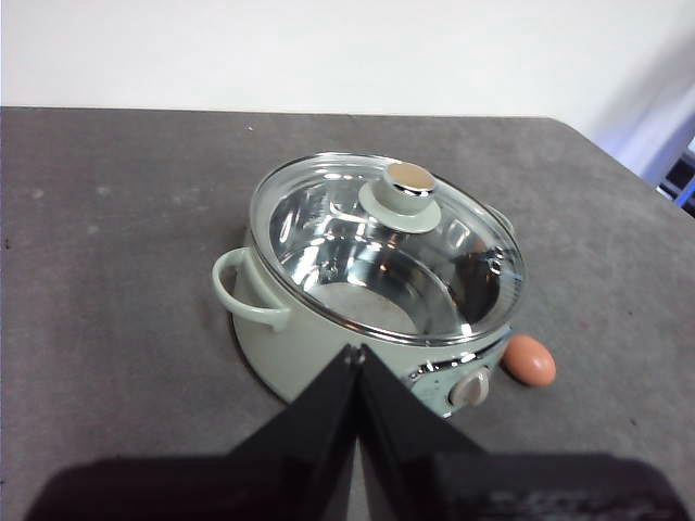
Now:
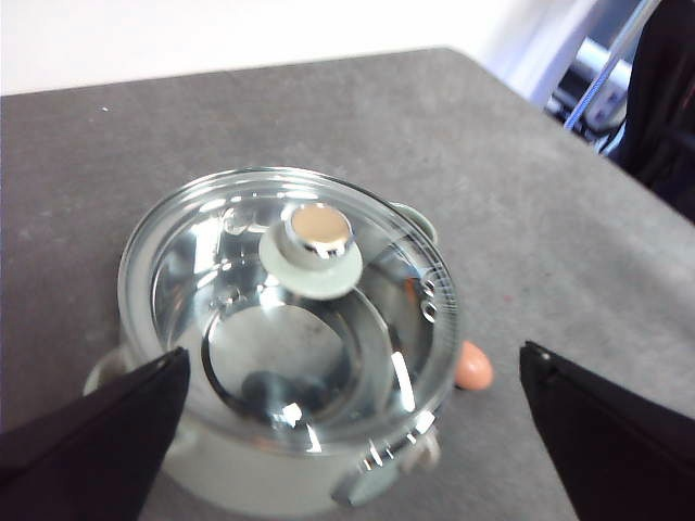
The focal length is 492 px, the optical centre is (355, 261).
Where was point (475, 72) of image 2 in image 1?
[576, 142]
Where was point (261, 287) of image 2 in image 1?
[352, 259]
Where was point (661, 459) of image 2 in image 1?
on the gripper
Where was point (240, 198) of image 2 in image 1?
[350, 177]
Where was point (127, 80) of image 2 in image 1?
[270, 112]
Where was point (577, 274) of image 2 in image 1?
[661, 318]
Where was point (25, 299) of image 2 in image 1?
[169, 241]
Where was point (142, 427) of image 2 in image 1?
on the gripper
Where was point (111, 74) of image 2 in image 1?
[259, 105]
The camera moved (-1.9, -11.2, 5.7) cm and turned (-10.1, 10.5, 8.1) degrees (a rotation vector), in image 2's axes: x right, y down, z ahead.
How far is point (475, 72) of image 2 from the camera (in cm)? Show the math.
Match in image 1: (576, 142)
Lens distortion: small
With the camera's turn undone = (576, 142) rotated by (10.1, -10.5, -8.1) degrees = (461, 31)
Disparity in y = 31 − 72 = -41 px
Pixels from centre = 31 − 261 = -230 px
Depth = (focal length × move down − pixels from centre × move ahead) / disparity = (492 × (-11.2) − (-230) × 5.7) / (-41) = (-5510.4 − (-1311)) / (-41) = -4199.4 / (-41) = 102.4 cm
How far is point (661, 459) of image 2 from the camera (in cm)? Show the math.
Match in image 1: it moves with the camera, so can't triangulate
Depth by eye ≈ 8.2 cm
